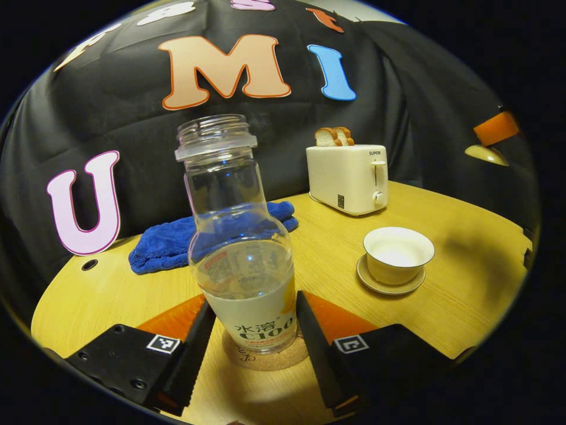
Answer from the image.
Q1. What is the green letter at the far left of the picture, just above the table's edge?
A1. That letter is a U, but it is pale pink rather than green.

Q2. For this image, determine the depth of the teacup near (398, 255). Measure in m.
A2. 0.187 m

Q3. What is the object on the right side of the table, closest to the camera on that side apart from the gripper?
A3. It is a white cup sitting on a small saucer.

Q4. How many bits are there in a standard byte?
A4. Eight bits

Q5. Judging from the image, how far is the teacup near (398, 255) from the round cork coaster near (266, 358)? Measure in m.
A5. 0.182 m

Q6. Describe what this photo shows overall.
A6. A clear plastic bottle stands between two black and orange gripper fingers on a light wooden table. Behind it are a bunched blue cloth and a white toaster holding bread, with a white cup on a saucer to the right. Colourful letters hang on a dark backdrop, all seen through a fisheye lens.

